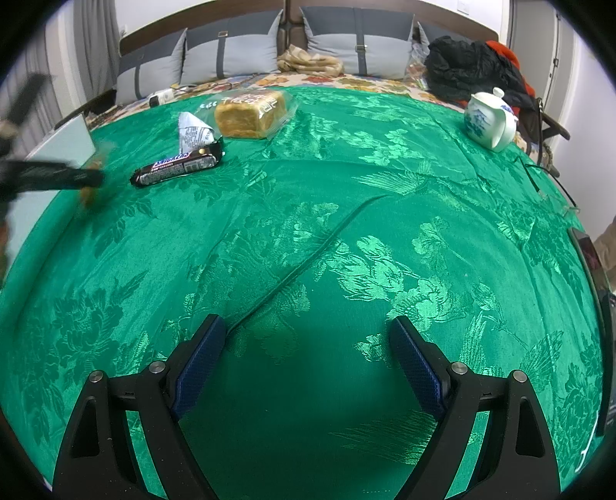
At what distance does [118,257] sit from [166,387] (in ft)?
0.461

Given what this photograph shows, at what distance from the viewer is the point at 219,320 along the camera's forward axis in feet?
0.354

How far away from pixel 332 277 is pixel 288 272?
25 millimetres

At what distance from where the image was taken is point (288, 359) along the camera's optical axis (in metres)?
0.108

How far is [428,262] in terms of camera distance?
0.139 m

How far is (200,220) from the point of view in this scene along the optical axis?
167 millimetres

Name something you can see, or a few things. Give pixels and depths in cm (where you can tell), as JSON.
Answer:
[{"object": "white teapot", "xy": [491, 119]}, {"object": "cable", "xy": [584, 454]}, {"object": "green cloth", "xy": [347, 250], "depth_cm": 14.7}, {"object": "bun", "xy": [91, 192]}, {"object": "pale board", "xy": [66, 140]}]

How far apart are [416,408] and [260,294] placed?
0.103m

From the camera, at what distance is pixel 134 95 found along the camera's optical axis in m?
0.934

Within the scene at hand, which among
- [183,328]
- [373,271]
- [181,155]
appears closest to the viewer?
[183,328]

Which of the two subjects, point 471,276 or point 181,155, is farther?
point 181,155

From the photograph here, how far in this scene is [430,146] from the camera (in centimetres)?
24.4

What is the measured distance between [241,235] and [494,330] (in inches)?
7.00

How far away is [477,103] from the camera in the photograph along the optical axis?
23.6 centimetres

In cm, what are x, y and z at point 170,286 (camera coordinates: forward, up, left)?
(13.2, -2.1, 8.5)

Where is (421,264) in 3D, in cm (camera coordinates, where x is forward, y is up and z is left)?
(13.9, -0.6, -7.4)

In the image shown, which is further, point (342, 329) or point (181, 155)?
point (181, 155)

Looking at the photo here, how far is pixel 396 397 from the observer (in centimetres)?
9.3
